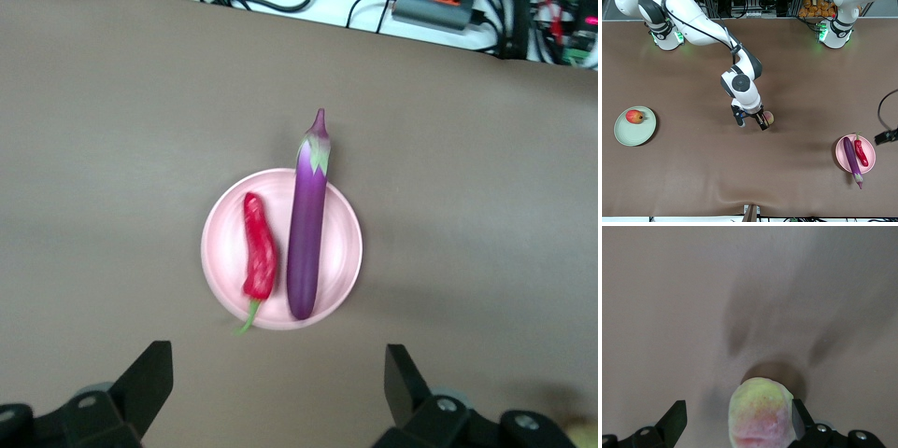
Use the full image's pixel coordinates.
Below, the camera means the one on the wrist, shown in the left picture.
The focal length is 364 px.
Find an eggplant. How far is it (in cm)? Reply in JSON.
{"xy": [310, 230], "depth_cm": 41.8}
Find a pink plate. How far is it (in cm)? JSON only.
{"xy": [341, 248], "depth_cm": 46.3}
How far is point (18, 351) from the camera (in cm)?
48.5
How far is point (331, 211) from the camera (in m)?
0.460
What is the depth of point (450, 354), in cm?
48.0
